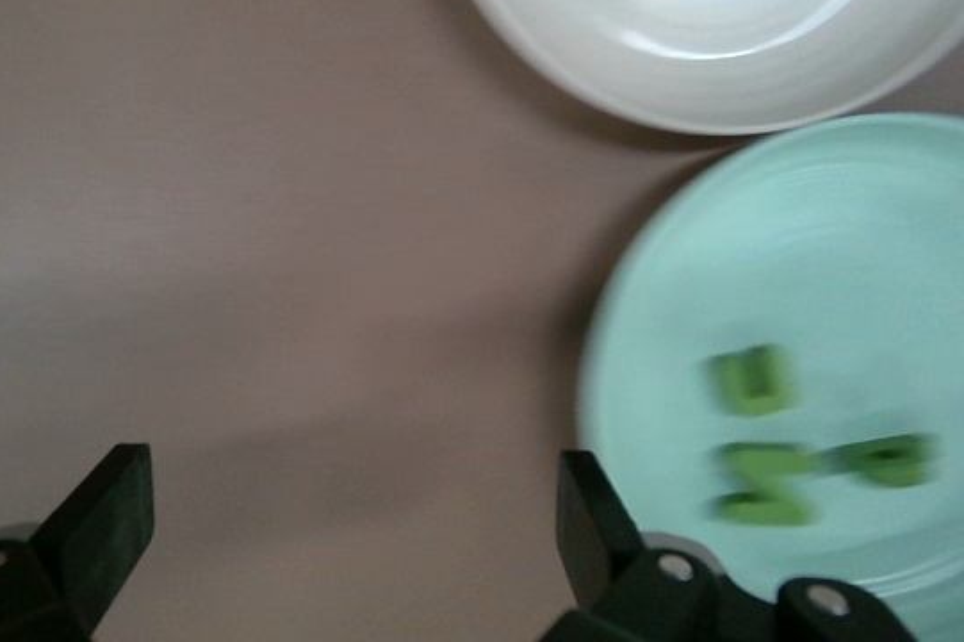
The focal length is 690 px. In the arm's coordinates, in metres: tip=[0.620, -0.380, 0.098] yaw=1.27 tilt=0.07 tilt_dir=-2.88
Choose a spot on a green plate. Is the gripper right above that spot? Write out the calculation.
Green plate: pixel (815, 245)
Where the gripper would land: (383, 376)
Error right in the picture ≈ 0.162 m
Error up in the picture ≈ 0.049 m
Picture right, in the arm's axes = (cos(yaw), sin(yaw)) = (cos(1.27), sin(1.27)) = (0.296, 0.955)
Picture up, in the arm's axes = (-sin(yaw), cos(yaw)) = (-0.955, 0.296)
Move = error right × picture right + error up × picture up = 0.162 × (0.296, 0.955) + 0.049 × (-0.955, 0.296) = (0.001, 0.169) m
Target = tip + move = (0.620, -0.380) + (0.001, 0.169) = (0.621, -0.211) m
Distance to move = √(0.001² + 0.169²) = 0.169 m
Lined up (within 0.02 m)? 0.169 ≥ 0.02, so no
